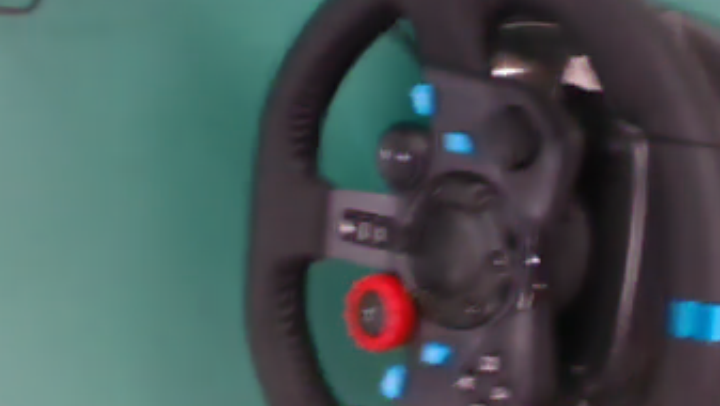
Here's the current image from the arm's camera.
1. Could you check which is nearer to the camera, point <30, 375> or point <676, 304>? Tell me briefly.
Between point <30, 375> and point <676, 304>, the lens is nearest to point <676, 304>.
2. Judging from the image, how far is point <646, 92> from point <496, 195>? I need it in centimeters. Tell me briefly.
The distance of point <646, 92> from point <496, 195> is about 9.2 centimeters.
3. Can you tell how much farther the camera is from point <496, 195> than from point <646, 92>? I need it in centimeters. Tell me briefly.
Relative to the camera, point <496, 195> is deeper than point <646, 92> by 7.4 centimeters.
